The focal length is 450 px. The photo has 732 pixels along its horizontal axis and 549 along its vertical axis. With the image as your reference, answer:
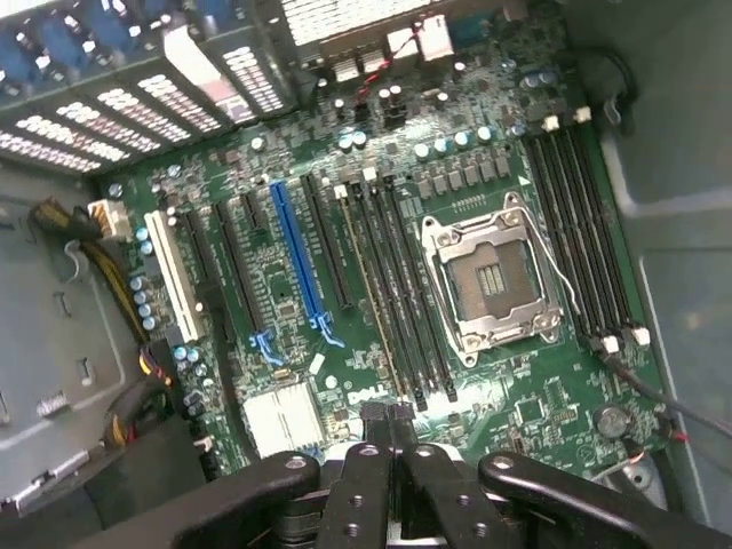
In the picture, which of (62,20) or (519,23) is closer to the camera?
(62,20)

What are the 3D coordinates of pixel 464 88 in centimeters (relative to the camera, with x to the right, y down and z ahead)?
(6.5, -12.4, 29.1)

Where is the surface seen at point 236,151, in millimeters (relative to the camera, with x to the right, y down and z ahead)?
(-85, -85, 295)

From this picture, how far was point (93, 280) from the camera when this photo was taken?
0.28 metres

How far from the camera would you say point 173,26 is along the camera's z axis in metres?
0.19

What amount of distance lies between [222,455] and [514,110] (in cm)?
30.3

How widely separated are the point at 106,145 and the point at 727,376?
0.37 meters

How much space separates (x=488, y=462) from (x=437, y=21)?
9.88 inches

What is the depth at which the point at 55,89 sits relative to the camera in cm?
18.9

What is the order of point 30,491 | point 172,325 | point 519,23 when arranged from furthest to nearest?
point 172,325, point 519,23, point 30,491

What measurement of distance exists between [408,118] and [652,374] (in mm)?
236

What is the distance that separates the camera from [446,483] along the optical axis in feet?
0.29

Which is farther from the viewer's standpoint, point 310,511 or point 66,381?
point 66,381

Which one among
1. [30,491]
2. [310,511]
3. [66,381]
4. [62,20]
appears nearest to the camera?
[310,511]

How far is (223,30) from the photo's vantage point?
7.30 inches

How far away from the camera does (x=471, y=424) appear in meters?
0.30

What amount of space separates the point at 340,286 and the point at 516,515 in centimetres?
20.8

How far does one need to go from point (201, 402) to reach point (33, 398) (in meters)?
0.11

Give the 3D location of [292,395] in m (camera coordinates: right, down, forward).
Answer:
(-0.048, 0.076, 0.297)

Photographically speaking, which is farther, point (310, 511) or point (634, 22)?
point (634, 22)

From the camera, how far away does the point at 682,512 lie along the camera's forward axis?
0.32 m

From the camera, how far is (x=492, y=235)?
0.951ft

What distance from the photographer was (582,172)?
11.35 inches
